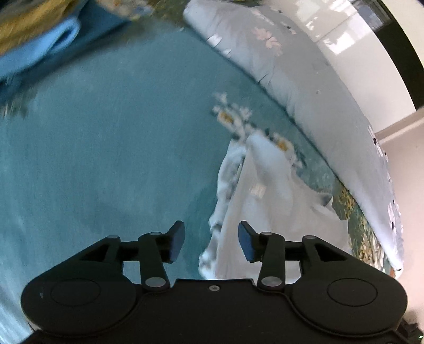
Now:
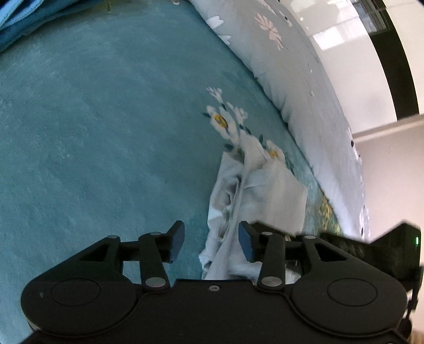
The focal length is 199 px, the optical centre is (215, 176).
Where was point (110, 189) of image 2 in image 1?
[134, 164]
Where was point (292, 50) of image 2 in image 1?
[294, 55]
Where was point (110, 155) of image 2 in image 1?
[134, 141]
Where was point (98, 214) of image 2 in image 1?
[124, 181]
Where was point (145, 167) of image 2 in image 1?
[162, 150]
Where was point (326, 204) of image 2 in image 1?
[347, 195]
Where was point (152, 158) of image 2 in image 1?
[168, 143]
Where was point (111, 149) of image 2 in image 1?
[135, 137]
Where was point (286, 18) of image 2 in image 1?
[289, 28]
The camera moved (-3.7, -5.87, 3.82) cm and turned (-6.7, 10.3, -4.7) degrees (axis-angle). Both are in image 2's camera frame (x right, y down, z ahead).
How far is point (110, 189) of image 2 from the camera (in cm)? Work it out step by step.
In image 1: (134, 164)
Lens distortion: too large to triangulate
Depth: about 15.5 cm
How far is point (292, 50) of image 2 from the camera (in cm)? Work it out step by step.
In image 1: (294, 55)
Lens distortion: too large to triangulate
Depth: about 50.7 cm
